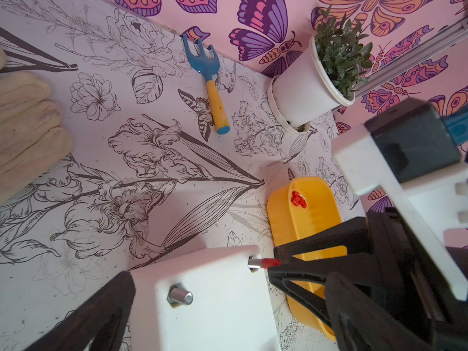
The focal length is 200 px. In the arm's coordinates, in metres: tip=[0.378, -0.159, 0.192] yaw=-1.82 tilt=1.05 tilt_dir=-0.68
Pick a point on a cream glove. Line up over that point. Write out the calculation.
Cream glove: at (15, 142)
Where the gripper would land: (174, 279)
Offset right in the image ≈ -0.139 m
Offset up in the image ≈ 0.111 m
Image right, in the arm's axes = (cos(yaw), sin(yaw)) = (cos(-1.82), sin(-1.82)) = (-0.247, -0.969)
Image up, in the arm's axes = (-sin(yaw), cos(yaw)) = (0.969, -0.247)
Move = offset right × image right + offset up × image up = -0.139 × (-0.247, -0.969) + 0.111 × (0.969, -0.247) = (0.142, 0.107) m
New position = tip + move = (0.378, -0.159) + (0.142, 0.107) = (0.520, -0.052) m
Length of the move = √(0.142² + 0.107²) = 0.178 m
Lined up before the move (within 0.02 m)? 0.178 ≥ 0.02, so no
